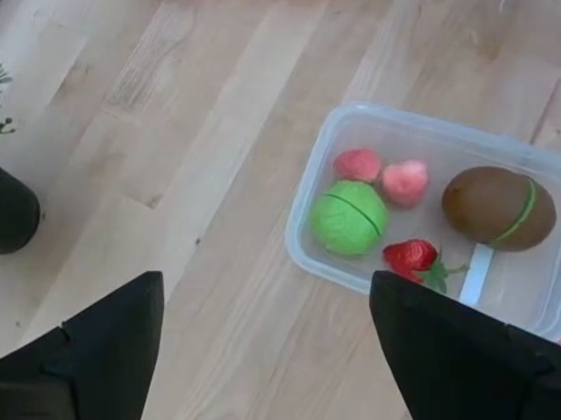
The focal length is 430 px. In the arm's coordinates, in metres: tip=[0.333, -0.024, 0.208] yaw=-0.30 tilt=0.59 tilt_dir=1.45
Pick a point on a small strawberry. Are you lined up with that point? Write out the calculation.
Small strawberry: at (412, 256)
Spot straight below the gripper: (280, 311)
Offset right in the image ≈ 0.089 m
Offset up in the image ≈ 0.035 m
Image right, in the arm's axes = (cos(yaw), sin(yaw)) = (cos(-0.30), sin(-0.30)) = (0.955, -0.296)
Image up, in the arm's axes = (-sin(yaw), cos(yaw)) = (0.296, 0.955)
Move = offset right × image right + offset up × image up = 0.089 × (0.955, -0.296) + 0.035 × (0.296, 0.955) = (0.095, 0.007) m
Goal = tip + move = (0.333, -0.024) + (0.095, 0.007) = (0.428, -0.017) m
Length of the move = √(0.095² + 0.007²) = 0.095 m
Lined up (within 0.02 m)? 0.095 ≥ 0.02, so no
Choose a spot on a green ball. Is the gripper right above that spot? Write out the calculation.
Green ball: at (349, 218)
Spot straight below the gripper: (280, 311)
Offset right in the image ≈ 0.048 m
Offset up in the image ≈ 0.060 m
Image right, in the arm's axes = (cos(yaw), sin(yaw)) = (cos(-0.30), sin(-0.30)) = (0.955, -0.296)
Image up, in the arm's axes = (-sin(yaw), cos(yaw)) = (0.296, 0.955)
Move = offset right × image right + offset up × image up = 0.048 × (0.955, -0.296) + 0.060 × (0.296, 0.955) = (0.064, 0.043) m
Goal = tip + move = (0.333, -0.024) + (0.064, 0.043) = (0.397, 0.019) m
Length of the move = √(0.064² + 0.043²) = 0.077 m
Lined up (within 0.02 m)? 0.077 ≥ 0.02, so no
